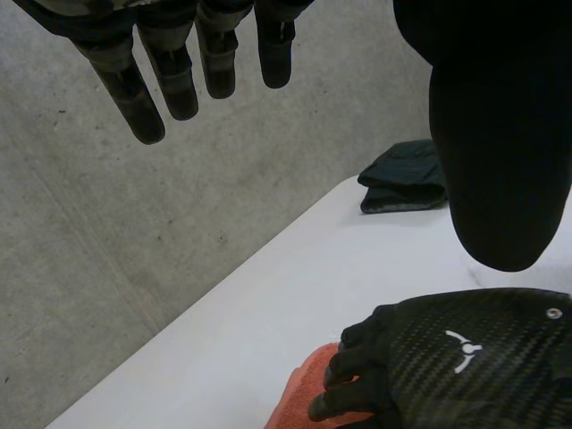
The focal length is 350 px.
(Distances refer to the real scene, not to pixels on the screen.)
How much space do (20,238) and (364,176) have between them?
0.606m

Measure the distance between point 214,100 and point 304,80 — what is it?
289 millimetres

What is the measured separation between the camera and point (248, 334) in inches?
20.32

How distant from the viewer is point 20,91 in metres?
0.555

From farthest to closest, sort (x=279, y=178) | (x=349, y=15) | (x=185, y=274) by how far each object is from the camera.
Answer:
(x=349, y=15)
(x=279, y=178)
(x=185, y=274)

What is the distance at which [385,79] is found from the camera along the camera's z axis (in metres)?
1.180

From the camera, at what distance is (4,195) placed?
21.16 inches

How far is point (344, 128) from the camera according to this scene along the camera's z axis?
1.037 m

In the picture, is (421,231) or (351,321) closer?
(351,321)

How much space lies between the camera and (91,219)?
611 mm

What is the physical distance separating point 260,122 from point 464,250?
559 mm

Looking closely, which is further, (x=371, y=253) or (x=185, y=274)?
(x=185, y=274)

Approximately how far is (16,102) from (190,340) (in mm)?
472

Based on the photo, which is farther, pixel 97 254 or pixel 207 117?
pixel 207 117

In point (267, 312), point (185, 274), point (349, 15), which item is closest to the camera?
point (267, 312)

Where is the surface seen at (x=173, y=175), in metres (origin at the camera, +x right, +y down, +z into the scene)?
(-0.228, -0.085, 0.708)

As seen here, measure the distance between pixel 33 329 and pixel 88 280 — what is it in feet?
0.341

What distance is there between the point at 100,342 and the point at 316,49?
2.902 ft

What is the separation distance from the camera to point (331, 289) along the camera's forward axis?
1.722 ft

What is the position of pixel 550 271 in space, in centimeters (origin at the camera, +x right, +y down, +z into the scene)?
(27.7, 5.7, 36.5)

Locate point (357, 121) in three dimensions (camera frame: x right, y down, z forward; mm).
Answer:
(215, -293, 1074)

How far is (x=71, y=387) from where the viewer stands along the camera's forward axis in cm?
58.1

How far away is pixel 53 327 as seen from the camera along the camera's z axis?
1.866 ft
